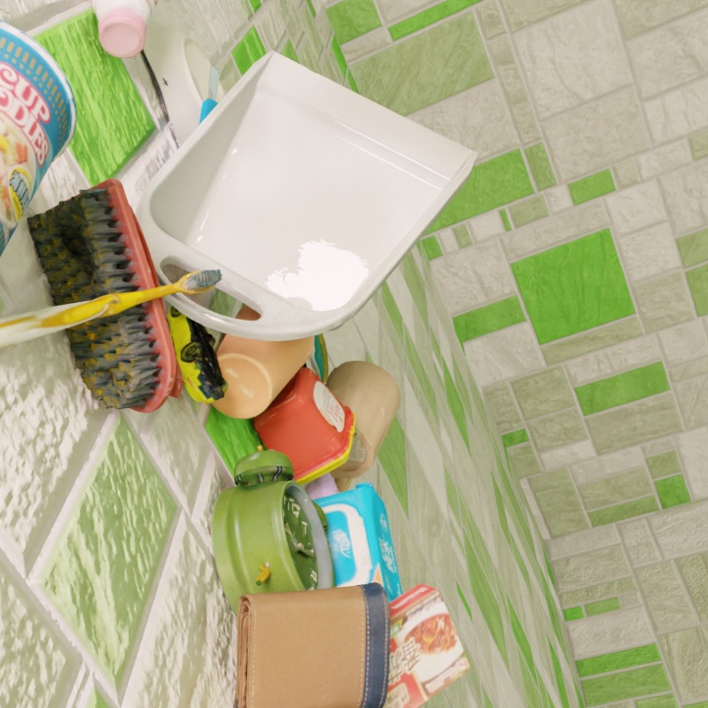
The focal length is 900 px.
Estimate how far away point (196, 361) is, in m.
0.688
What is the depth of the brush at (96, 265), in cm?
57.6
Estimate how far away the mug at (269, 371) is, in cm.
78.4
